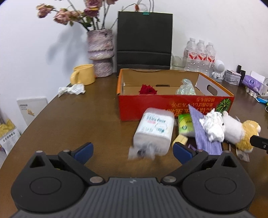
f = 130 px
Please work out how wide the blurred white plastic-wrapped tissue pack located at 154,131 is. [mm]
Looks like 62 millimetres.
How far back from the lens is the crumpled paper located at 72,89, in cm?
43.9 centimetres from the camera.
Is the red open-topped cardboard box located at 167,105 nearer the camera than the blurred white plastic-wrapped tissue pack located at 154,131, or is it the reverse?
The closer one is the blurred white plastic-wrapped tissue pack.
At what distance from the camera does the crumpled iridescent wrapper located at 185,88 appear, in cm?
36.0 centimetres from the camera.
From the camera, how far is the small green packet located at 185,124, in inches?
Close to 9.9 inches.
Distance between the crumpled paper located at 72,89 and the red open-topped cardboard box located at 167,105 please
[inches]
Close to 14.2 inches.
